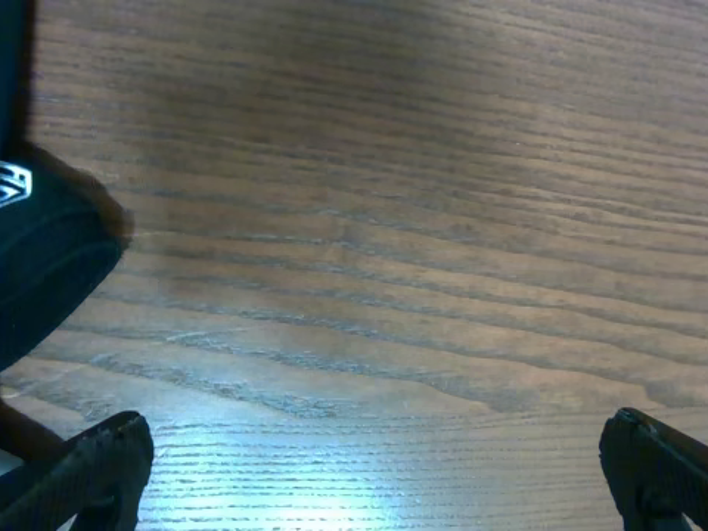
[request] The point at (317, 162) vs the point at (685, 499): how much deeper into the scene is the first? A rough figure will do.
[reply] 5 inches
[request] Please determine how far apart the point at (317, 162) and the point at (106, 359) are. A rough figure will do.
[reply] 4 inches
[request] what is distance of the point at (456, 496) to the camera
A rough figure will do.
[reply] 8 inches
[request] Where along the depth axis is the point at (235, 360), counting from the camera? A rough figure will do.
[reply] 7 inches
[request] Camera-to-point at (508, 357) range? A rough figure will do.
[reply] 8 inches
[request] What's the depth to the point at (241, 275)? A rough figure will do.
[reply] 7 inches
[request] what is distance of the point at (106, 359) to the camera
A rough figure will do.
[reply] 7 inches
